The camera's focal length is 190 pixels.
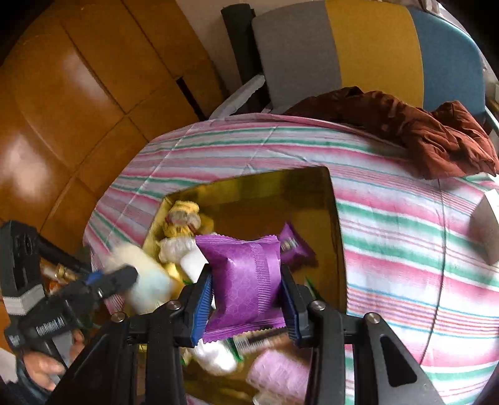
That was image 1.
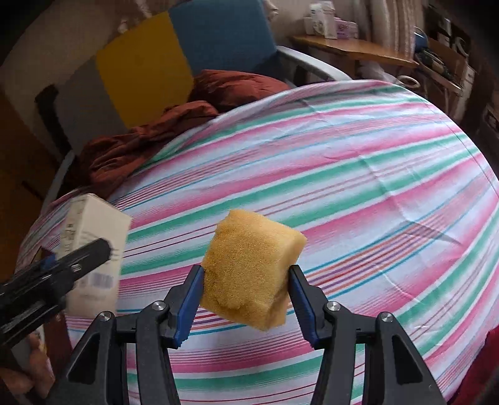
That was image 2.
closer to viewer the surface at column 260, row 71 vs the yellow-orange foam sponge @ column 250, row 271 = the yellow-orange foam sponge @ column 250, row 271
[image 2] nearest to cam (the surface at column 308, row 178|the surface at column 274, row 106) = the surface at column 308, row 178
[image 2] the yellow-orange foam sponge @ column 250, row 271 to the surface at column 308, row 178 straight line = 14.7 cm
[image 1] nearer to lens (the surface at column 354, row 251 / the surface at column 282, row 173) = the surface at column 354, row 251
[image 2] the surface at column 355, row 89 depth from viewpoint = 28.2 cm
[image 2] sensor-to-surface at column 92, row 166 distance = 26.2 cm
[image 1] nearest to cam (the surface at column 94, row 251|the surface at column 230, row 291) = the surface at column 230, row 291
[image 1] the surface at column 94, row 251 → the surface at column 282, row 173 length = 55.4 cm
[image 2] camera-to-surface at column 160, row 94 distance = 63.2 cm
